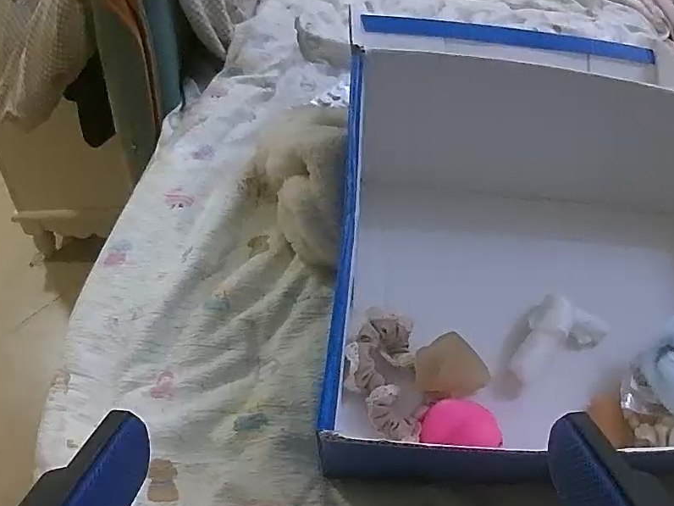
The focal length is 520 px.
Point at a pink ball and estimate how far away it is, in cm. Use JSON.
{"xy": [461, 424], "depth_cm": 27.3}
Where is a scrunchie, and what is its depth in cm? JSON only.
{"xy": [378, 347], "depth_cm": 30.6}
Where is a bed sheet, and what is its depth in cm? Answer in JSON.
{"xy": [219, 335], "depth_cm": 34.3}
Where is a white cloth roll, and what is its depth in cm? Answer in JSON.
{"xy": [545, 335], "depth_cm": 33.0}
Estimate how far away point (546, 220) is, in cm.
38.0
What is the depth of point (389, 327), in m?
0.314
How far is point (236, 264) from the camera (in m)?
0.390
